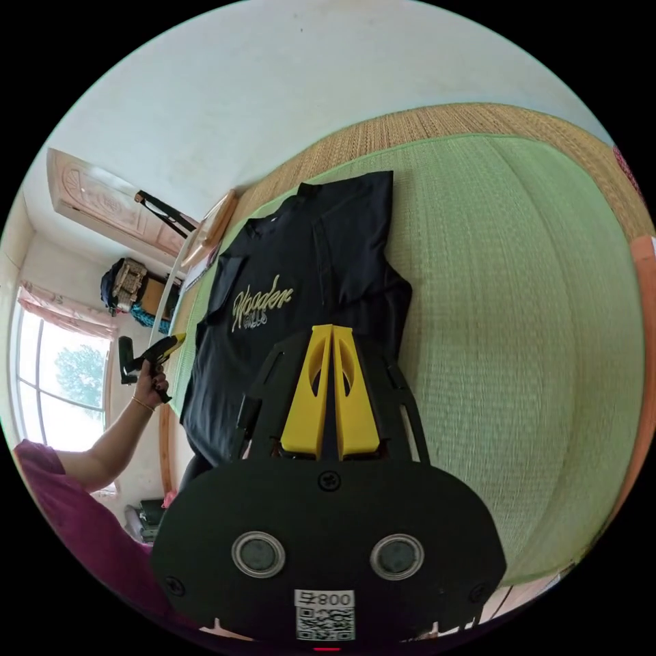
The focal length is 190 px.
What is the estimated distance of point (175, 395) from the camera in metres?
0.627

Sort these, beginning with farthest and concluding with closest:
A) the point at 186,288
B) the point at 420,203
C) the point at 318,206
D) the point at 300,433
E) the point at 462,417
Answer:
1. the point at 186,288
2. the point at 318,206
3. the point at 420,203
4. the point at 462,417
5. the point at 300,433

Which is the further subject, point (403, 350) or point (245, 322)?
point (245, 322)

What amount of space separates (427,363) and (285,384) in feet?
0.601

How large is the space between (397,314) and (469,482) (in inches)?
8.66

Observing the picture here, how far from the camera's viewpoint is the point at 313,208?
40.0 cm

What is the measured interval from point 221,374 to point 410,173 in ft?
2.025

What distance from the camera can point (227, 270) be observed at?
23.00 inches

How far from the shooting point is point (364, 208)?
1.017 ft

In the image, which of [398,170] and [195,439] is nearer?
[398,170]

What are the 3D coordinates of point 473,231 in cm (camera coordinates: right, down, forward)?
(19.9, -14.2, 20.0)

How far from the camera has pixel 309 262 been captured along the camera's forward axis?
1.173ft

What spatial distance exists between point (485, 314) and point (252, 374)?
15.58 inches

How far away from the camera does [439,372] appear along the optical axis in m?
0.195

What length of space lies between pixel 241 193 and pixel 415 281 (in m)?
1.196

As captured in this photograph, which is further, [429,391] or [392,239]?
[392,239]

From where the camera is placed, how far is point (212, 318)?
0.542 metres

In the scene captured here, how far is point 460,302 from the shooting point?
0.652ft

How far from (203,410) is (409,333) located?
1.762 ft

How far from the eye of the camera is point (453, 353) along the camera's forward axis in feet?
0.628

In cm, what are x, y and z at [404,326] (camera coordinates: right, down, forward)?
(9.3, -1.0, 23.2)

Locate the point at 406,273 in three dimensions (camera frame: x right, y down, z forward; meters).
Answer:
(0.105, -0.083, 0.245)

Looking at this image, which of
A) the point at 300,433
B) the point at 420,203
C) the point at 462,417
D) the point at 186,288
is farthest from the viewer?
the point at 186,288
